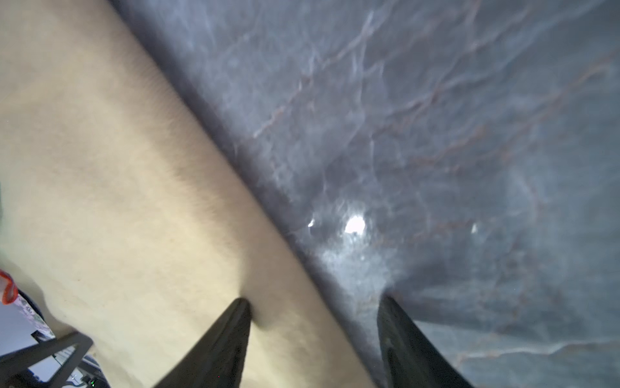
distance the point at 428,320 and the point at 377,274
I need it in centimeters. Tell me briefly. Somewhere around 2.8cm.
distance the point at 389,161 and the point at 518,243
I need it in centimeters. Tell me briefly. Somewhere around 4.5cm.
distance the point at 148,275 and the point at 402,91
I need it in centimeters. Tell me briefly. Somewhere around 14.2cm.
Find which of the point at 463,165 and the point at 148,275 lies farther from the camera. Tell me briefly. Probably the point at 148,275.
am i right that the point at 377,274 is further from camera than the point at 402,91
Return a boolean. True
